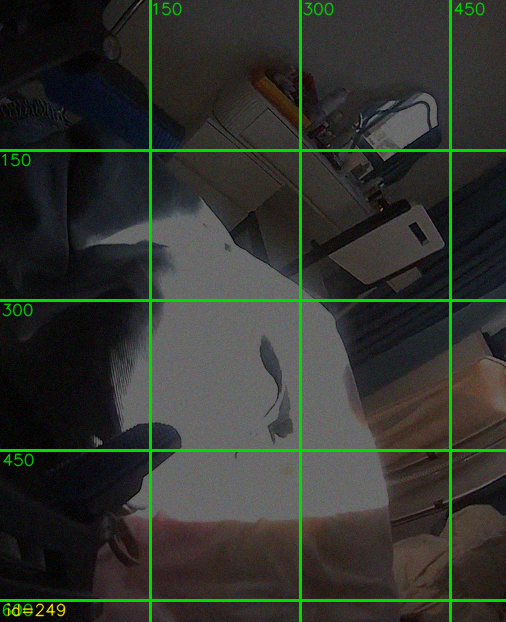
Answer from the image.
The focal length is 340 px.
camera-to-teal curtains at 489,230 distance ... 1303 millimeters
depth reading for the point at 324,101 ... 1001 millimeters
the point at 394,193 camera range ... 1531 millimeters
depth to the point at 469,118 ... 1190 millimeters
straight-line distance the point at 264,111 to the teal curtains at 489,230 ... 1191 millimeters
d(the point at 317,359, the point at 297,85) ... 954 millimeters
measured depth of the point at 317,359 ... 429 millimeters
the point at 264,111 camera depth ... 885 millimeters
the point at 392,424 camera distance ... 1070 millimeters
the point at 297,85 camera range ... 941 millimeters
